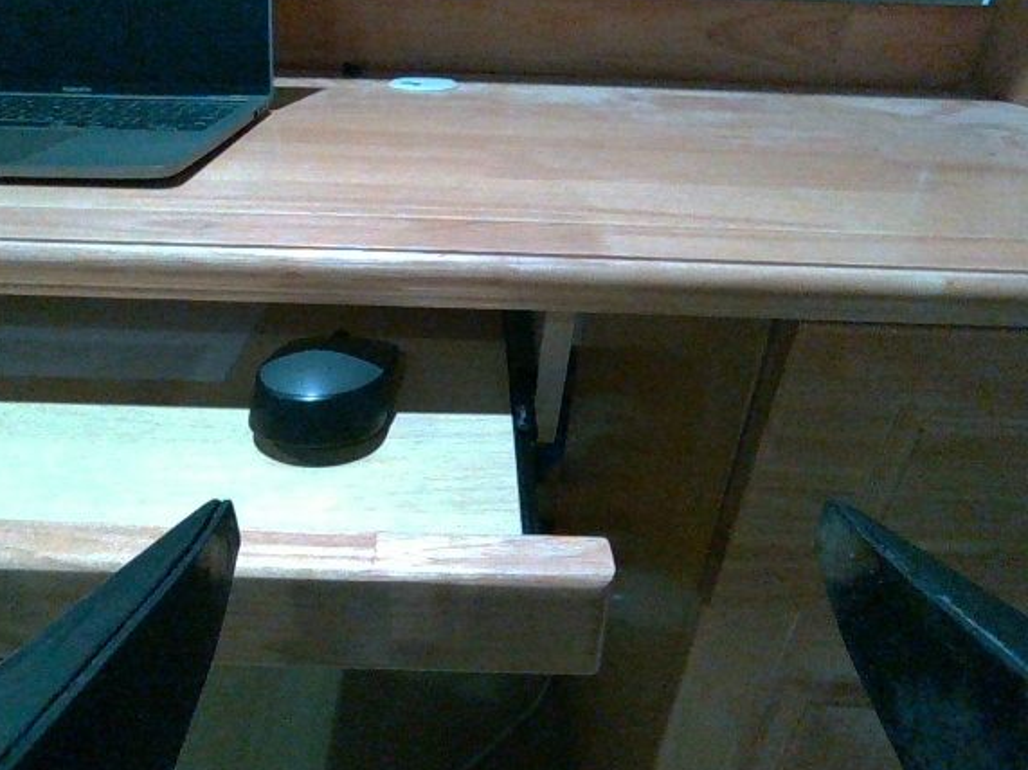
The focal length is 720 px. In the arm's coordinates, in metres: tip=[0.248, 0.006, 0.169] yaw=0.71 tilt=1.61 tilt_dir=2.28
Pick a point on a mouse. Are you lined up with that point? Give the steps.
Mouse: at (328, 396)
Spot straight below the gripper: (505, 724)
Offset right in the image ≈ -0.062 m
Offset up in the image ≈ 0.177 m
Image right, in the arm's axes = (cos(yaw), sin(yaw)) = (cos(0.71), sin(0.71)) = (0.758, 0.652)
Image up, in the arm's axes = (-sin(yaw), cos(yaw)) = (-0.652, 0.758)
Move = offset right × image right + offset up × image up = -0.062 × (0.758, 0.652) + 0.177 × (-0.652, 0.758) = (-0.162, 0.094) m
Goal = tip + move = (0.248, 0.006) + (-0.162, 0.094) = (0.086, 0.100) m
Length of the move = √((-0.162)² + 0.094²) = 0.187 m
Lined up (within 0.02 m)? 0.187 ≥ 0.02, so no
